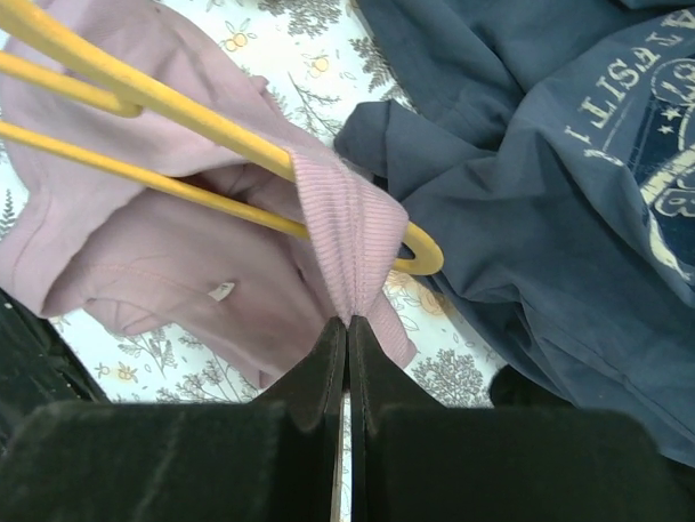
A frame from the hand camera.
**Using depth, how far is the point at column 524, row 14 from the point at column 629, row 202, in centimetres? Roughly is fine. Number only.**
18

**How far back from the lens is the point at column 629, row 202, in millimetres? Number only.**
190

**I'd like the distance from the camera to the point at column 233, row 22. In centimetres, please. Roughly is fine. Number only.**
33

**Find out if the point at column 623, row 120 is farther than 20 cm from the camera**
Yep.

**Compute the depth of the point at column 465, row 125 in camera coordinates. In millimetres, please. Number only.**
299

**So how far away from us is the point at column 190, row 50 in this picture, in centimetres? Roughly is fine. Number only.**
31

